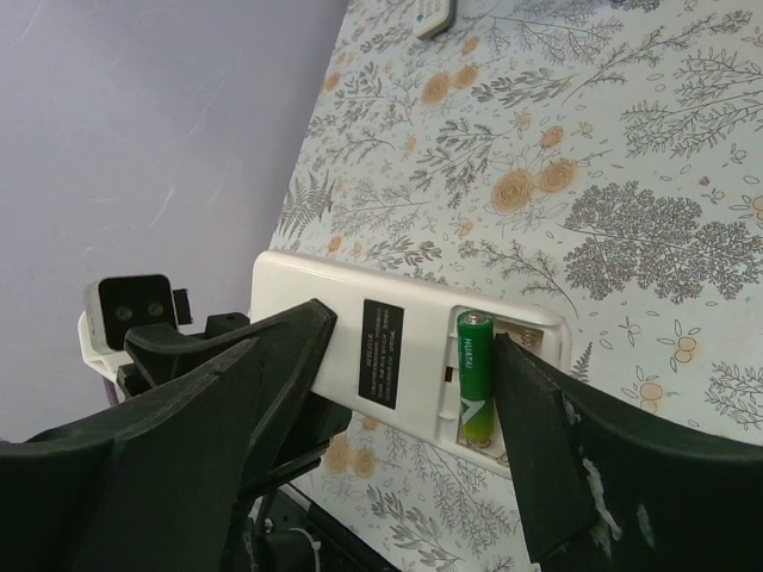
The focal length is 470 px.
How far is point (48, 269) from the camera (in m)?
0.53
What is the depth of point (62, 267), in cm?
53.7
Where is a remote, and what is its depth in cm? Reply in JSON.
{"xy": [435, 23], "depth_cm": 51.7}
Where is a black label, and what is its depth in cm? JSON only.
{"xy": [383, 318], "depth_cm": 16.2}
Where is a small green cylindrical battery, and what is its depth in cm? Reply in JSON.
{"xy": [472, 324], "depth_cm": 13.5}
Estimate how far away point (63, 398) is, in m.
0.56
